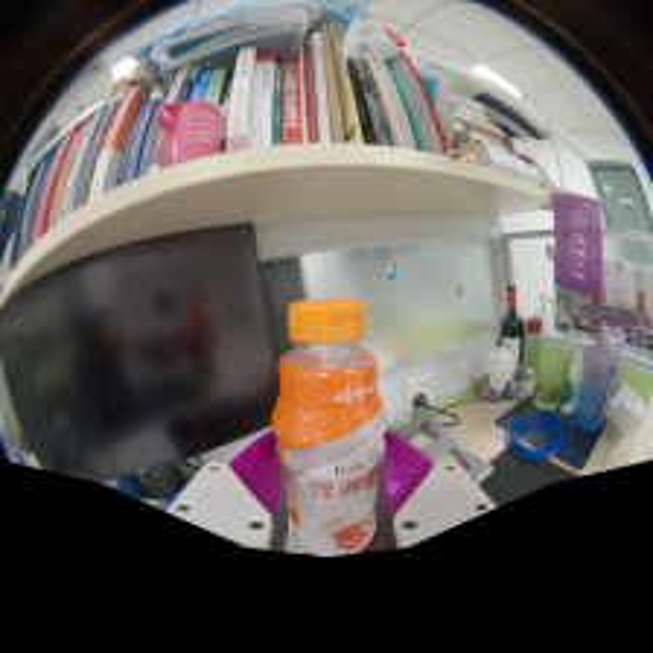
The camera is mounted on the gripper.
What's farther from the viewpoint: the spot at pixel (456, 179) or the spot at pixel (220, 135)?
the spot at pixel (456, 179)
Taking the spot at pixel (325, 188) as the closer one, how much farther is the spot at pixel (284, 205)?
1.7 in
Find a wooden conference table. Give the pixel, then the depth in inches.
I don't see the wooden conference table anywhere in the frame.
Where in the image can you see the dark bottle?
(514, 336)
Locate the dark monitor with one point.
(132, 345)
